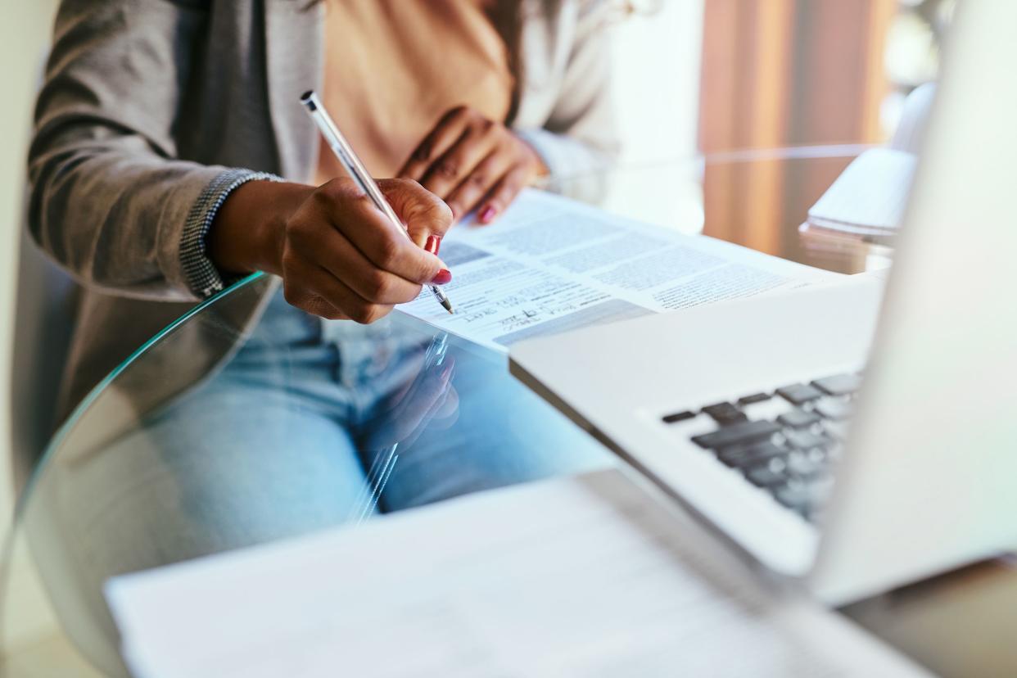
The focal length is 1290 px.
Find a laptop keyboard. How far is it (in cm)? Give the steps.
Position in the image: (780, 438)
Endpoints: (664, 422), (845, 434)
Span in pixels = √((845 - 664)² + (434 - 422)²) = 181 px
Physical span ≈ 8.4 cm
Depth = focal length × physical span / span in pixels = 1290 × 8.4 / 181 = 59.9 cm
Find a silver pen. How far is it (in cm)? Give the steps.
Position in the image: (357, 171)
Endpoints: (304, 93), (453, 311)
Span in pixels = √((453 - 304)² + (311 - 93)²) = 264 px
Physical span ≈ 16.5 cm
Depth = focal length × physical span / span in pixels = 1290 × 16.5 / 264 = 80.6 cm
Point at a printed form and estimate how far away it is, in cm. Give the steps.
Position in the image: (585, 273)
Endpoints: (402, 306), (838, 276)
Span in pixels = √((838 - 402)² + (306 - 276)²) = 437 px
Physical span ≈ 30.6 cm
Depth = focal length × physical span / span in pixels = 1290 × 30.6 / 437 = 90.3 cm
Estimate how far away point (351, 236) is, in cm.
81.4
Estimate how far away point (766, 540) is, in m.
0.54
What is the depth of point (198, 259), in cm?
94.1
